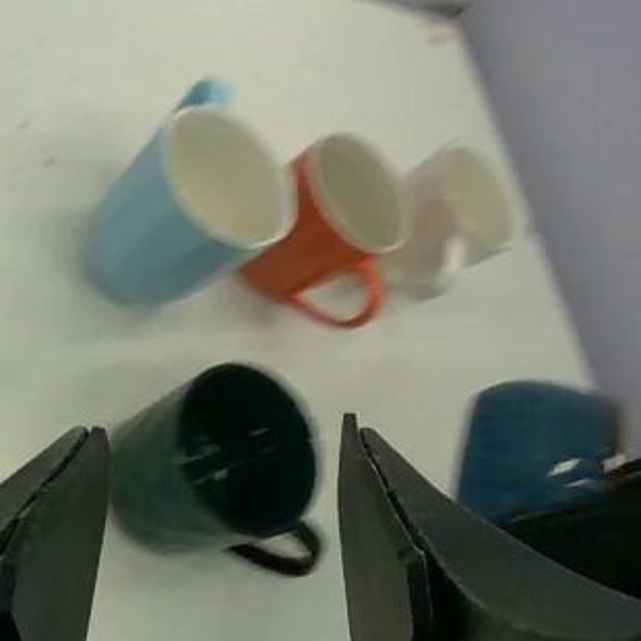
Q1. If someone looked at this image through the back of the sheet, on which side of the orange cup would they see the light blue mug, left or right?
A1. Right

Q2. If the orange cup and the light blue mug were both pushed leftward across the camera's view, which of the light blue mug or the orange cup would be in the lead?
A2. The light blue mug

